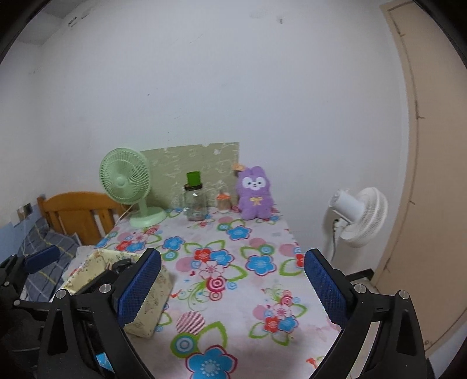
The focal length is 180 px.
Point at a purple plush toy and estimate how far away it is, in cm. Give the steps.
Pixel: (255, 201)
Edges: (238, 195), (269, 191)
Span in pixels = sqrt((269 - 238)**2 + (195 - 191)**2) = 31 px
Actual span ~ 12.1 cm
Depth = focal length * actual span / span in pixels = 180 * 12.1 / 31 = 70.3 cm
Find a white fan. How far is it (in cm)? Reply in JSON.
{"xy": [364, 213], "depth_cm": 60.8}
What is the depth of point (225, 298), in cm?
34.7
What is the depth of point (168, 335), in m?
0.251
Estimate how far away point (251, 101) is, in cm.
66.1
